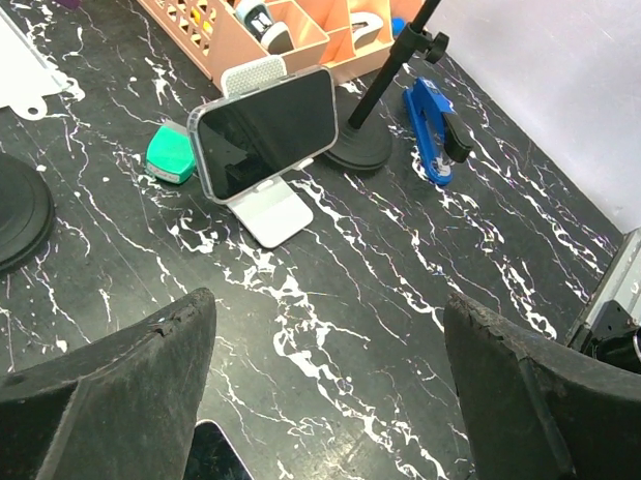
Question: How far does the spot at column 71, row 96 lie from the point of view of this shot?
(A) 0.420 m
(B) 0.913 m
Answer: A

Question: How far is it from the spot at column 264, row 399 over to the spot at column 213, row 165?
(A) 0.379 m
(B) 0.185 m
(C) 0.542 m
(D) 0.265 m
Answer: B

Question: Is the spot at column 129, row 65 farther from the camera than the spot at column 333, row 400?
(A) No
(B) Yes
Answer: B

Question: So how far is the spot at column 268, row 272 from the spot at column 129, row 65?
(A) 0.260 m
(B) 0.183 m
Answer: A

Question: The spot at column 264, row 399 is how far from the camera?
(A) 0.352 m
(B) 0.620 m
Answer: A

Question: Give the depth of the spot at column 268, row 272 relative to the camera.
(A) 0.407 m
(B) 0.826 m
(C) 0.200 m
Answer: A

